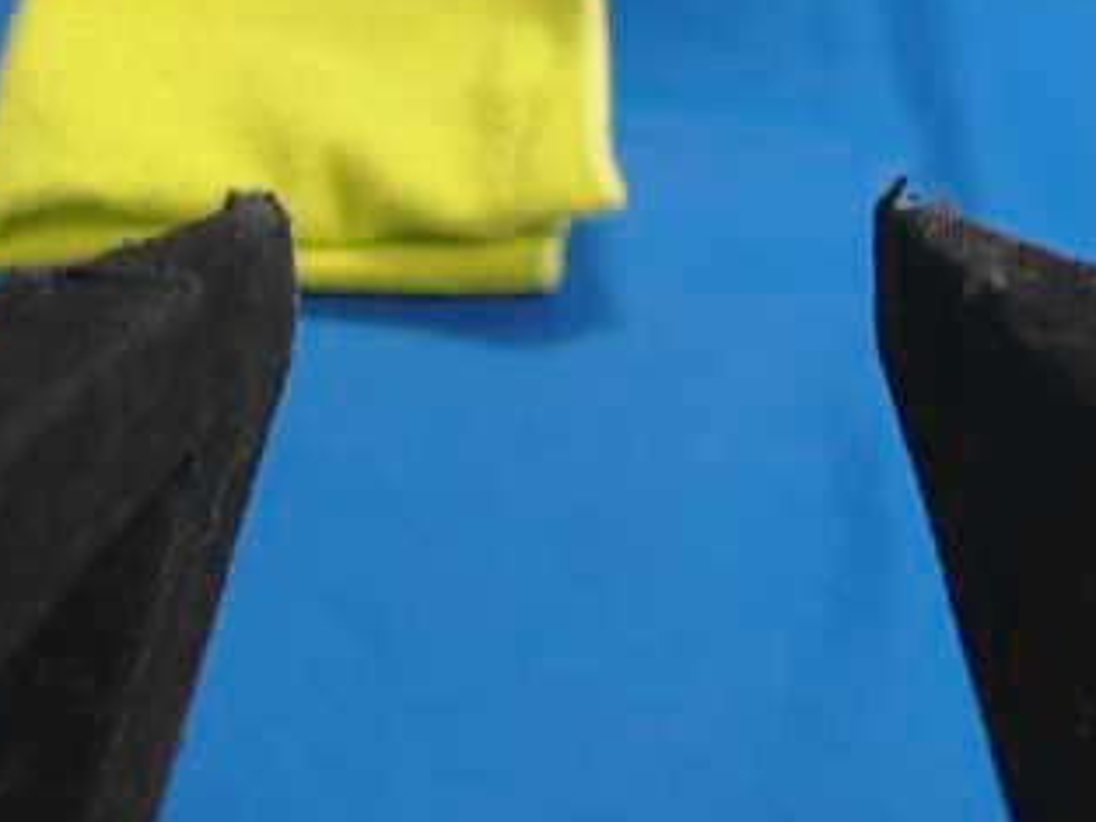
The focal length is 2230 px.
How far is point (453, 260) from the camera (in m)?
0.491
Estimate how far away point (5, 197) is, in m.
0.485
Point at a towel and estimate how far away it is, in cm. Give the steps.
Location: (355, 40)
Edges: (5, 54), (607, 54)
Span in the image = 607 - 5 = 602 px
Actual span ≈ 14.2 cm
Distance = focal length * actual span / span in the image = 2230 * 14.2 / 602 = 52.6 cm
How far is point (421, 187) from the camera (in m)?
0.493
